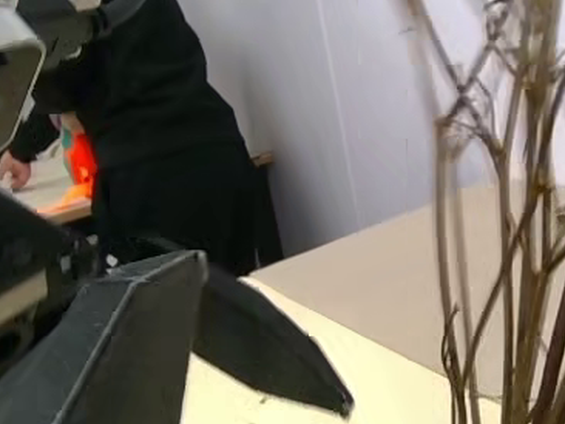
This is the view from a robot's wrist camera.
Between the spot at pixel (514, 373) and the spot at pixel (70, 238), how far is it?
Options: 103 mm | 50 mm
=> 103 mm
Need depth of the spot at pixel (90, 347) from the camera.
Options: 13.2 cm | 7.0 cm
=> 7.0 cm
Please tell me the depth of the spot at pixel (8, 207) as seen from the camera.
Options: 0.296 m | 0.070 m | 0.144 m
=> 0.144 m
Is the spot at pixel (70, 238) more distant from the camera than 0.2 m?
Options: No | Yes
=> No
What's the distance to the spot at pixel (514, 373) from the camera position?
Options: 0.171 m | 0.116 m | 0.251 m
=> 0.116 m
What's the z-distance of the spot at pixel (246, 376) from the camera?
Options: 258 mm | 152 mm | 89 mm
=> 152 mm
